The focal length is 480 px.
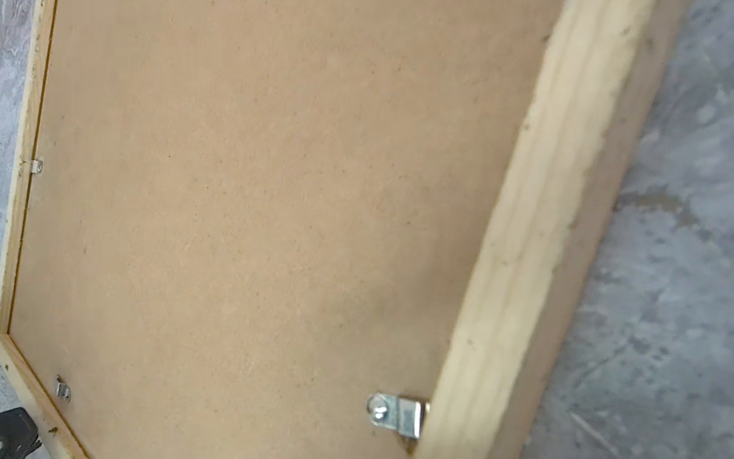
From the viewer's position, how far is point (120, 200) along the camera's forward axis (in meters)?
0.209

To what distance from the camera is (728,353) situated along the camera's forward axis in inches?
3.79

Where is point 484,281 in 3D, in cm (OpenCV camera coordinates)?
(2.3, 1.1, 10.6)

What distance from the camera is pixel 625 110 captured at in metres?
0.102

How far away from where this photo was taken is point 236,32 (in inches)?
6.76

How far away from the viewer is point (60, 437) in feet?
0.694

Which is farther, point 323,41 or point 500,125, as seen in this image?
point 323,41

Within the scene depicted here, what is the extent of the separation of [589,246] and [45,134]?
31.0 cm

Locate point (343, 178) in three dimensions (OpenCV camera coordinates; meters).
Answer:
(-0.008, -0.013, 0.136)

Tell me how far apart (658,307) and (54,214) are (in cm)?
28.8

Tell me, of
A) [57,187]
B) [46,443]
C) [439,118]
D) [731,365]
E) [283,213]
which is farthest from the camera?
[57,187]

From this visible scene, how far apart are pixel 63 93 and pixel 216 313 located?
19.8 cm

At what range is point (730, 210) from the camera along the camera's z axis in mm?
100

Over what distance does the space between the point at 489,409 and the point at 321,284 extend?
0.055m

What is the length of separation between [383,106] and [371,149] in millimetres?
11

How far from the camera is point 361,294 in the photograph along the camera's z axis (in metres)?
0.127

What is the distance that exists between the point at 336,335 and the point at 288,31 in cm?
9.2

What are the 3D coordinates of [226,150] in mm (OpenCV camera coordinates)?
(-51, -26, 167)

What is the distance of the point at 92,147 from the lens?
23.4 cm

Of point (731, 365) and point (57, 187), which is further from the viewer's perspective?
point (57, 187)

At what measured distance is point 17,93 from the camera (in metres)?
0.354

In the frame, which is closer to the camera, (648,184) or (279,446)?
(648,184)

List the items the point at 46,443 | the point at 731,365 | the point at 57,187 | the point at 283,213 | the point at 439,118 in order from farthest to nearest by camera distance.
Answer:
the point at 57,187 > the point at 46,443 > the point at 283,213 > the point at 439,118 > the point at 731,365
